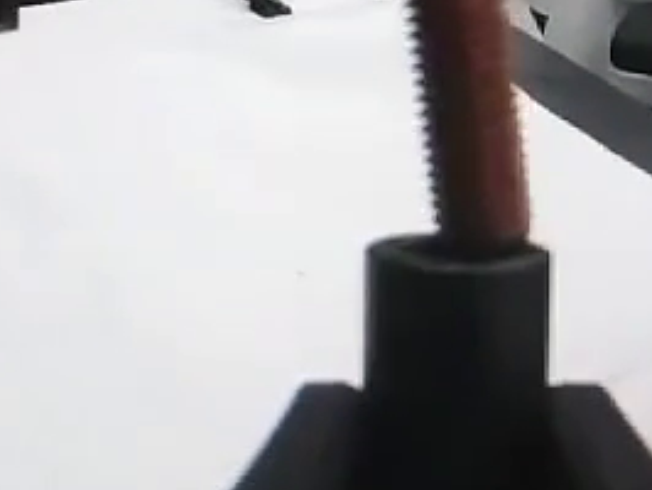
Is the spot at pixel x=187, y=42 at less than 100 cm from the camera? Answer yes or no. yes
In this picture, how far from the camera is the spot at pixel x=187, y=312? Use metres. It's about 0.501 m away.
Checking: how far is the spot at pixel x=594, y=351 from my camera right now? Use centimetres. That's 51.0 cm.
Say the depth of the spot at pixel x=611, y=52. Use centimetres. It's 151.8 cm away.
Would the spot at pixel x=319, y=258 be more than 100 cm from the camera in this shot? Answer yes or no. no
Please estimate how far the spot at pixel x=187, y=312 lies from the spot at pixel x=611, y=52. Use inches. Roughly 44.7 in.
